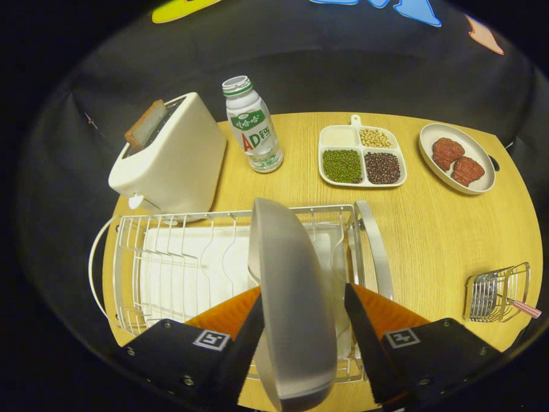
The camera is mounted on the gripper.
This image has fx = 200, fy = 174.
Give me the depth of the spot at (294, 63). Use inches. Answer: About 13.8 inches.
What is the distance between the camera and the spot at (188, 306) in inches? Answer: About 10.3 inches.
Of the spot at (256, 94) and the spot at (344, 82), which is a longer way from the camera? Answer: The spot at (344, 82).
